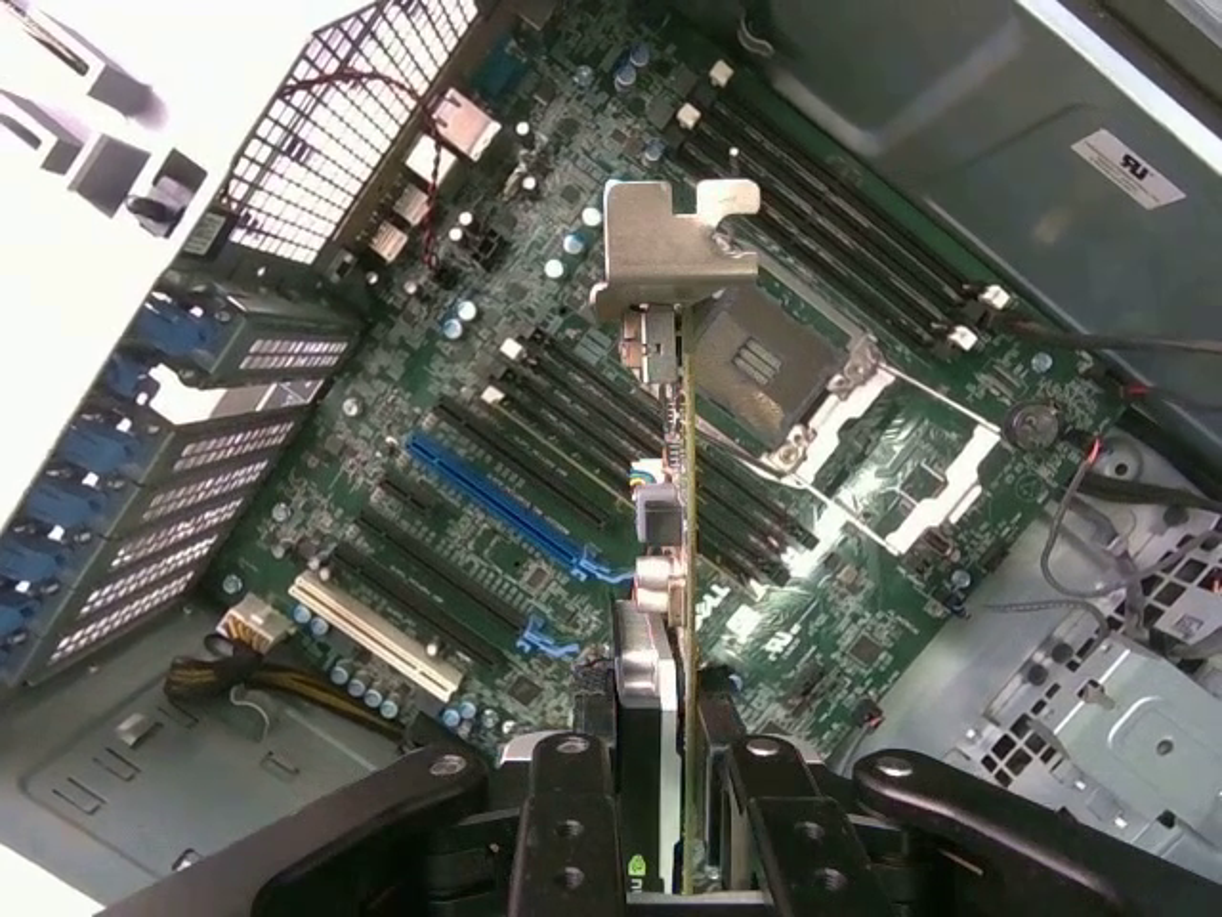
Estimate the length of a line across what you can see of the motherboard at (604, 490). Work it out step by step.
True size ≈ 30.5 cm
Opposite edges: (432, 715), (855, 163)
Apparent size = √((855 - 432)² + (715 - 163)²) = 695 px
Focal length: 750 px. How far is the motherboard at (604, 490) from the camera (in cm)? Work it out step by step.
Distance = focal length · true size / apparent size = 750 · 30.5 / 695 = 32.9 cm
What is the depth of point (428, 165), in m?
0.288
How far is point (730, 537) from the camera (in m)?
0.332
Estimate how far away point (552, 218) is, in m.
0.316
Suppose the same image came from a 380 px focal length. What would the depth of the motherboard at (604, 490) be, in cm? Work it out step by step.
Distance = focal length · true size / apparent size = 380 · 30.5 / 695 = 16.7 cm
